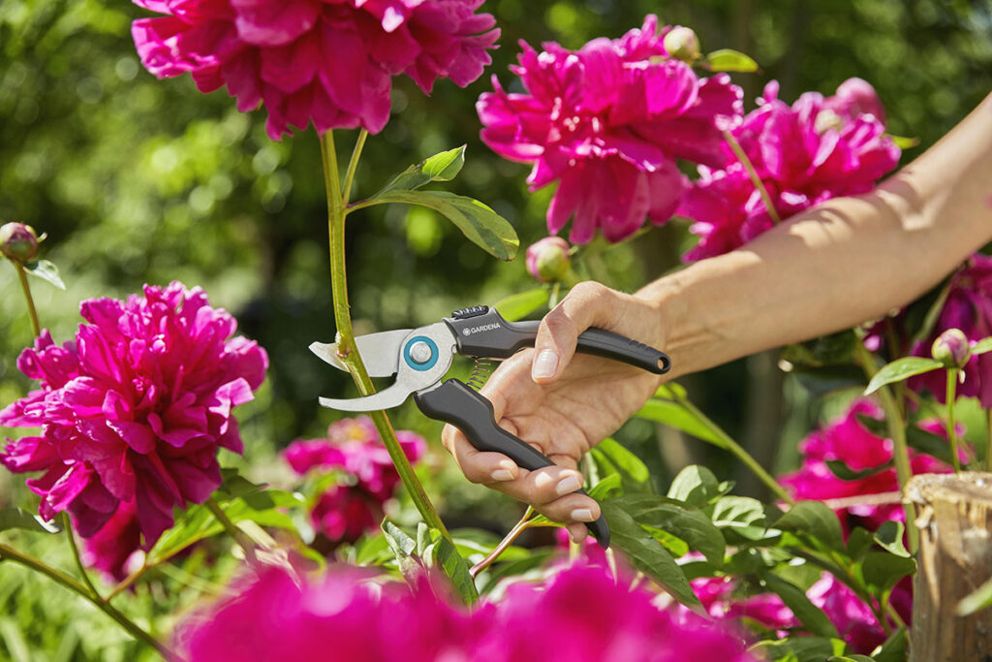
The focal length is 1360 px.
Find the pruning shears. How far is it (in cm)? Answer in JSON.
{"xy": [458, 395], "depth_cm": 75.5}
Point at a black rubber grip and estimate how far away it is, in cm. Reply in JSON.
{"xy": [524, 334], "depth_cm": 79.4}
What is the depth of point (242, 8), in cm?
65.5
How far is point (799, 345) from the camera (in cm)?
95.6
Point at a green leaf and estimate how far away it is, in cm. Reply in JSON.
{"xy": [464, 218], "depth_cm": 72.0}
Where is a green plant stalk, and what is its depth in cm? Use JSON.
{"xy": [347, 331], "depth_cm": 72.5}
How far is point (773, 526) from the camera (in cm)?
82.5
